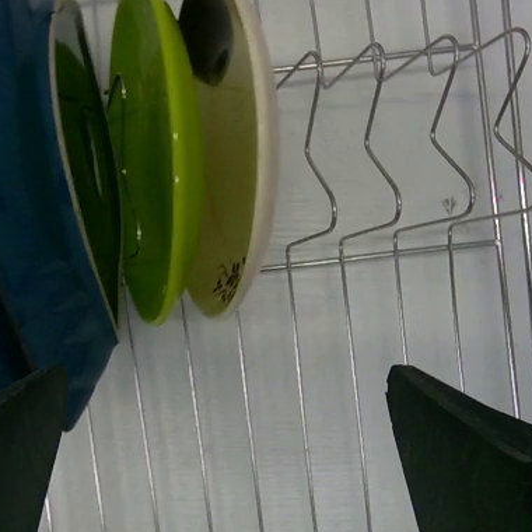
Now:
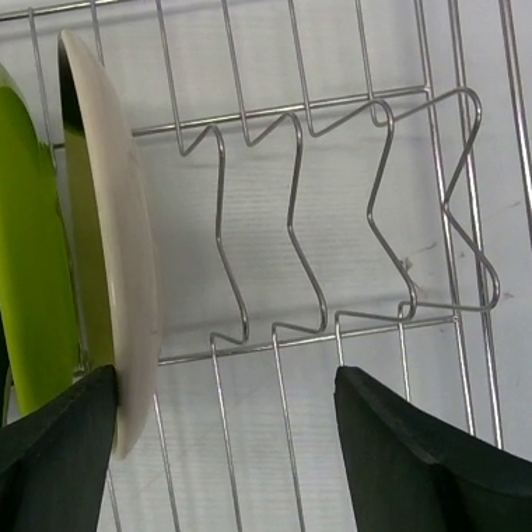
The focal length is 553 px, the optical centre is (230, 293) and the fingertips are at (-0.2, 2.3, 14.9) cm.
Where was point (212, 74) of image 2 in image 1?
[292, 35]
